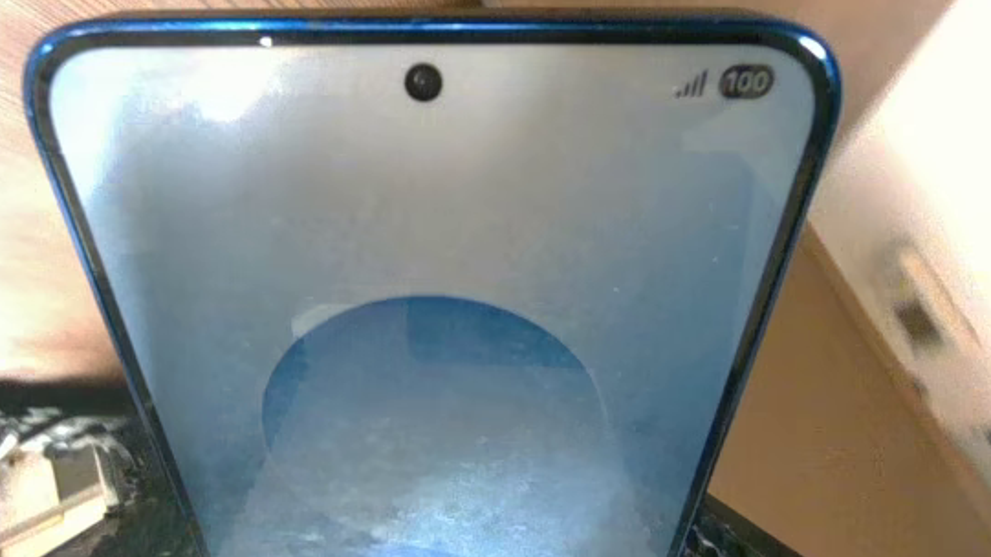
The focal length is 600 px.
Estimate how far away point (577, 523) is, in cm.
8.5
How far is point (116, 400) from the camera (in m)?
0.524
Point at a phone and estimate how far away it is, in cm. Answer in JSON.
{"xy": [435, 222], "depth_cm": 6.2}
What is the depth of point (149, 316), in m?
0.068
